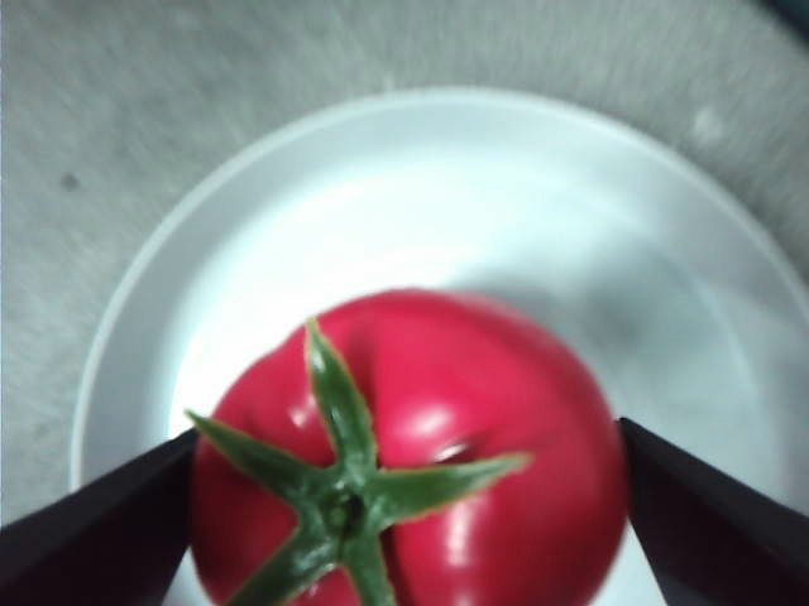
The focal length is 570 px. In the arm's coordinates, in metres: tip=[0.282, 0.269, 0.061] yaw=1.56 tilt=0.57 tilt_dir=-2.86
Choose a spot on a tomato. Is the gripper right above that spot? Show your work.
Tomato: pixel (462, 379)
Where the gripper would land: (419, 438)
Gap right in the image ≈ 0.013 m
Gap up in the image ≈ 0.012 m
Image right, in the arm's axes = (cos(yaw), sin(yaw)) = (cos(1.56), sin(1.56)) = (0.011, 1.000)
Image up, in the arm's axes = (-sin(yaw), cos(yaw)) = (-1.000, 0.011)
Move = gap right * image right + gap up * image up = 0.013 * (0.011, 1.000) + 0.012 * (-1.000, 0.011) = (-0.012, 0.013) m
Target = tip + move = (0.282, 0.269) + (-0.012, 0.013) = (0.270, 0.282) m
Distance to move = sqrt((-0.012)^2 + 0.013^2) = 0.018 m
Lined up (within 0.02 m)? 0.018 < 0.02, so yes
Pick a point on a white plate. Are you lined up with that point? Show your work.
White plate: pixel (526, 201)
Where the gripper would land: (419, 438)
Gap right in the image ≈ 0.024 m
Gap up in the image ≈ 0.062 m
Image right, in the arm's axes = (cos(yaw), sin(yaw)) = (cos(1.56), sin(1.56)) = (0.011, 1.000)
Image up, in the arm's axes = (-sin(yaw), cos(yaw)) = (-1.000, 0.011)
Move = gap right * image right + gap up * image up = 0.024 * (0.011, 1.000) + 0.062 * (-1.000, 0.011) = (-0.062, 0.025) m
Target = tip + move = (0.282, 0.269) + (-0.062, 0.025) = (0.220, 0.294) m
Distance to move = sqrt((-0.062)^2 + 0.025^2) = 0.067 m
Lined up (within 0.02 m)? 0.067 >= 0.02, so no
